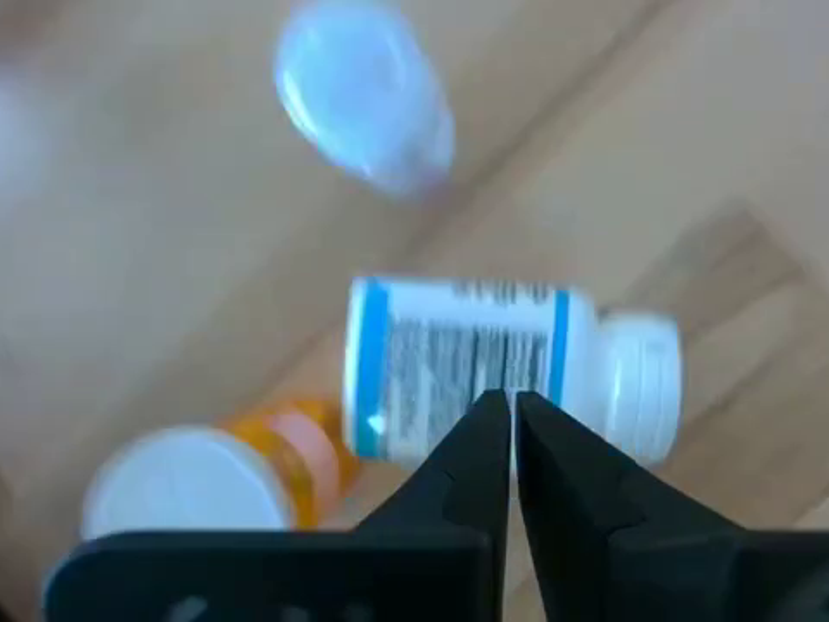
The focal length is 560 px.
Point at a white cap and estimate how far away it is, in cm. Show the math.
Pixel: (641, 351)
Edge pixels: (608, 390), (680, 387)
Size in pixels = sqrt((680 - 608)^2 + (390 - 387)^2) = 72 px
True size: about 1.8 cm
Depth = focal length * true size / size in pixels = 560 * 1.8 / 72 = 14.0 cm
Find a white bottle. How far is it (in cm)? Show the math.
Pixel: (449, 339)
Edge pixels: (343, 369), (680, 382)
Size in pixels = sqrt((680 - 343)^2 + (382 - 369)^2) = 337 px
True size: about 8.2 cm
Depth = focal length * true size / size in pixels = 560 * 8.2 / 337 = 13.6 cm
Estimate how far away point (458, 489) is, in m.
0.067
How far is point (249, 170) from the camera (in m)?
0.182
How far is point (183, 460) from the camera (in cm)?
12.1
